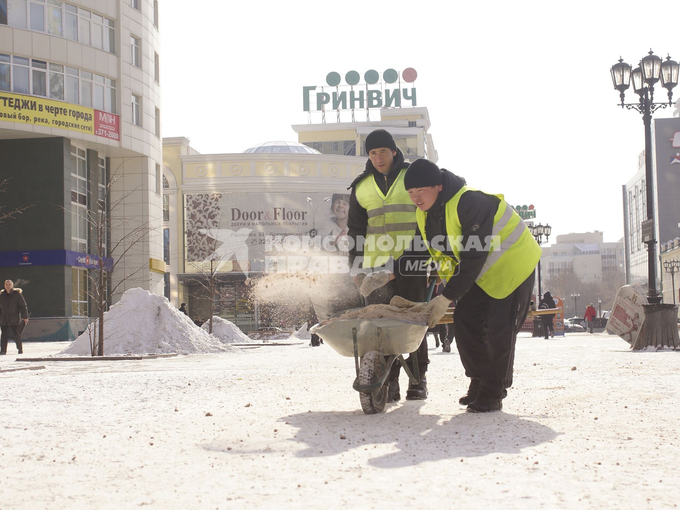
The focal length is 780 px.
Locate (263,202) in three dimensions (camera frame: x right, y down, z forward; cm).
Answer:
(-531, -366, 5455)

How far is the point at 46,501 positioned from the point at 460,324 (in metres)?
3.04

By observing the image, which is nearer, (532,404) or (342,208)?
(532,404)

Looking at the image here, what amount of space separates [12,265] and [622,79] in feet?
87.0

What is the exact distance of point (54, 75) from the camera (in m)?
32.7

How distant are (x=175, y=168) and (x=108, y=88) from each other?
22.3 metres

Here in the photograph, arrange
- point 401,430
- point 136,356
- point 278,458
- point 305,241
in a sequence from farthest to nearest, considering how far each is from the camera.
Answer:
point 305,241
point 136,356
point 401,430
point 278,458

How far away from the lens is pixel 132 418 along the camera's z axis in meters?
5.05

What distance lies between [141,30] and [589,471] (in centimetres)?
3825

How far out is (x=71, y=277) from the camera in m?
33.9

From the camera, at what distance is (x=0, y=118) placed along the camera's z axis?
102 ft

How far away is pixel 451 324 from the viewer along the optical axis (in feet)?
49.8

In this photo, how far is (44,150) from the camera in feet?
109

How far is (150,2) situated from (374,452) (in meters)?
39.6

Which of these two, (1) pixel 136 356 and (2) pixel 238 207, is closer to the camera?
(1) pixel 136 356

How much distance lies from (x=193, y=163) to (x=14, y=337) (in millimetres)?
40948

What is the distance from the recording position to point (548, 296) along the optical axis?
30.7 m

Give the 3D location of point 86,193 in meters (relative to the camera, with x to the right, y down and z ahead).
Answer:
(-11.68, -2.85, 36.05)

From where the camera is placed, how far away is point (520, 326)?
17.2 feet

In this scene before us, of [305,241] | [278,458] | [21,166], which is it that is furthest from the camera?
[305,241]

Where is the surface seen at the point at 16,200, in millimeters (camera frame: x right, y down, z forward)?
(-13769, -2329, 33319)

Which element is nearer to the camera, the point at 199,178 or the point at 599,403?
the point at 599,403

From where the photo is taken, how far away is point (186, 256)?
55.8 m
